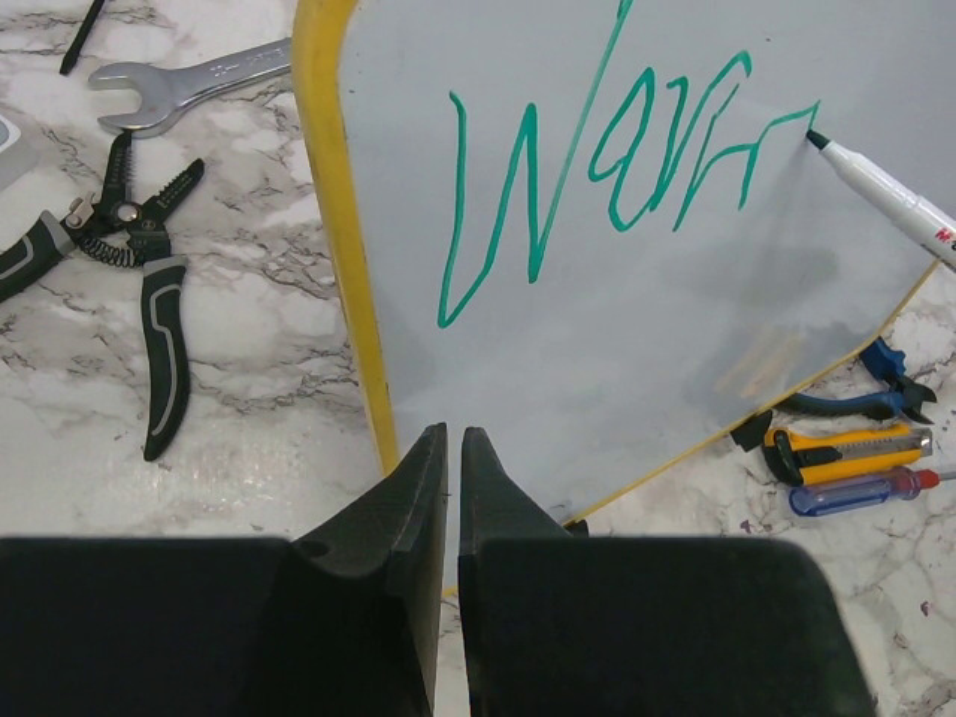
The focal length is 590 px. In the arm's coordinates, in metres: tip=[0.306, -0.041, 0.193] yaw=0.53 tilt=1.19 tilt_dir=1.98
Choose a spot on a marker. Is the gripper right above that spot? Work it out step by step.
Marker: at (914, 215)
Where the gripper would land: (374, 496)
Error right in the image: about 0.124 m
Error up in the image: about 0.063 m
Image right, in the arm's axes = (cos(yaw), sin(yaw)) = (cos(0.53), sin(0.53)) = (0.863, 0.506)
Image up, in the arm's axes = (-sin(yaw), cos(yaw)) = (-0.506, 0.863)
Move = error right * image right + error up * image up = 0.124 * (0.863, 0.506) + 0.063 * (-0.506, 0.863) = (0.075, 0.117) m
Goal = tip + move = (0.306, -0.041) + (0.075, 0.117) = (0.381, 0.076) m
Length of the move = sqrt(0.075^2 + 0.117^2) = 0.139 m
Lined up (within 0.02 m)? 0.139 >= 0.02, so no
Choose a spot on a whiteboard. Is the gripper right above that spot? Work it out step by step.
Whiteboard: at (616, 254)
Where the gripper would land: (374, 496)
Error right in the image: about 0.041 m
Error up in the image: about 0.051 m
Image right, in the arm's axes = (cos(yaw), sin(yaw)) = (cos(0.53), sin(0.53)) = (0.863, 0.506)
Image up, in the arm's axes = (-sin(yaw), cos(yaw)) = (-0.506, 0.863)
Move = error right * image right + error up * image up = 0.041 * (0.863, 0.506) + 0.051 * (-0.506, 0.863) = (0.010, 0.065) m
Goal = tip + move = (0.306, -0.041) + (0.010, 0.065) = (0.316, 0.024) m
Length of the move = sqrt(0.010^2 + 0.065^2) = 0.066 m
Lined up (within 0.02 m)? 0.066 >= 0.02, so no
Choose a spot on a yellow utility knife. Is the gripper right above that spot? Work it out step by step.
Yellow utility knife: at (798, 459)
Where the gripper would land: (374, 496)
Error right in the image: about 0.268 m
Error up in the image: about 0.027 m
Image right, in the arm's axes = (cos(yaw), sin(yaw)) = (cos(0.53), sin(0.53)) = (0.863, 0.506)
Image up, in the arm's axes = (-sin(yaw), cos(yaw)) = (-0.506, 0.863)
Move = error right * image right + error up * image up = 0.268 * (0.863, 0.506) + 0.027 * (-0.506, 0.863) = (0.218, 0.159) m
Goal = tip + move = (0.306, -0.041) + (0.218, 0.159) = (0.524, 0.118) m
Length of the move = sqrt(0.218^2 + 0.159^2) = 0.270 m
Lined up (within 0.02 m)? 0.270 >= 0.02, so no
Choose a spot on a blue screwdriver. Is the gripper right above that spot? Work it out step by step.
Blue screwdriver: at (822, 499)
Where the gripper would land: (374, 496)
Error right in the image: about 0.284 m
Error up in the image: about 0.003 m
Image right, in the arm's axes = (cos(yaw), sin(yaw)) = (cos(0.53), sin(0.53)) = (0.863, 0.506)
Image up, in the arm's axes = (-sin(yaw), cos(yaw)) = (-0.506, 0.863)
Move = error right * image right + error up * image up = 0.284 * (0.863, 0.506) + 0.003 * (-0.506, 0.863) = (0.244, 0.146) m
Goal = tip + move = (0.306, -0.041) + (0.244, 0.146) = (0.550, 0.105) m
Length of the move = sqrt(0.244^2 + 0.146^2) = 0.284 m
Lined up (within 0.02 m)? 0.284 >= 0.02, so no
